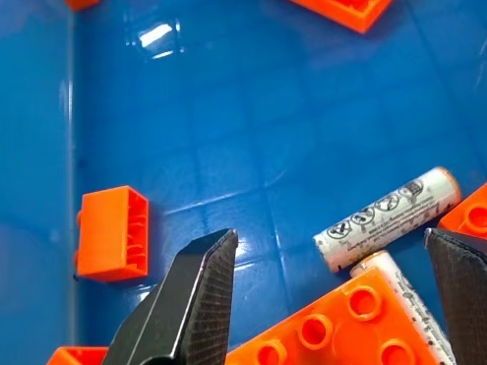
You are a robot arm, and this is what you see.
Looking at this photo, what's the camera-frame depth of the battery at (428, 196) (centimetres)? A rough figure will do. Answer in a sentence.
In camera coordinates, the battery at (428, 196) has a depth of 13 cm.
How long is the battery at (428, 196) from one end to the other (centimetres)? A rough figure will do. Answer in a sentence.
Along its longest axis, the battery at (428, 196) measures 5 cm.
